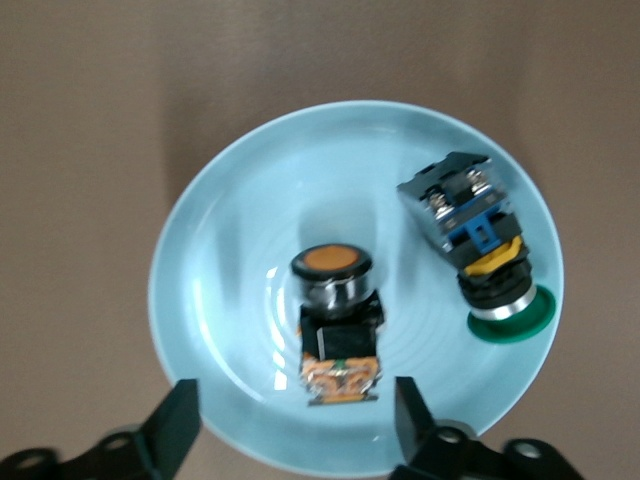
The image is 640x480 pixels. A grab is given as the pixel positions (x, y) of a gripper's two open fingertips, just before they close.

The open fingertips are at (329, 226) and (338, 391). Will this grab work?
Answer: Yes

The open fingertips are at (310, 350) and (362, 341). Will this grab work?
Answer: No

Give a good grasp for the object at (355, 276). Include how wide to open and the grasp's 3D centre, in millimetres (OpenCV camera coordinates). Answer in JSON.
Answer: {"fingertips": [[274, 320], [403, 310]], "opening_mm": 61, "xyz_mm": [8, 34, 184]}

